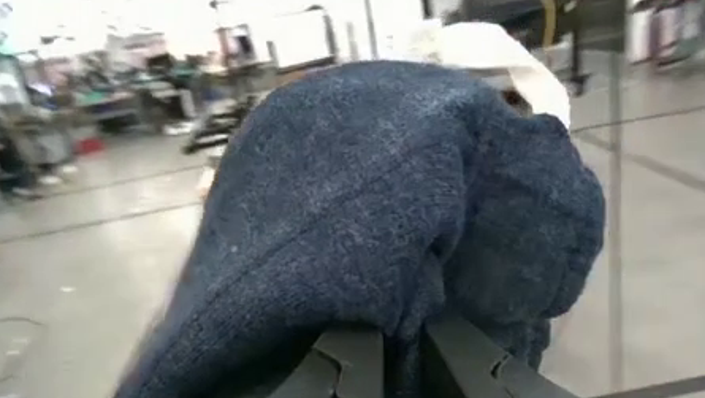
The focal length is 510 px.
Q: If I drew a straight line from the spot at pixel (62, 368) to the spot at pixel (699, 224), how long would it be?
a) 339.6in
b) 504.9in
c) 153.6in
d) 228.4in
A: c
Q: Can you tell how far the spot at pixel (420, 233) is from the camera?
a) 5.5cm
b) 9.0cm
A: b
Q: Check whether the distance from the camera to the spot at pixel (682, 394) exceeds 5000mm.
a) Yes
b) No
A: b
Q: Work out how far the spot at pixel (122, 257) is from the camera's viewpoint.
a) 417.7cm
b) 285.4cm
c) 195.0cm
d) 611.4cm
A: a
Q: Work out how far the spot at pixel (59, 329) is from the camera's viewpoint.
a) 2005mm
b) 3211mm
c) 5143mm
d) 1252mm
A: b
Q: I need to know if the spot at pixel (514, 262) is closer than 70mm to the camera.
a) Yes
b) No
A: b
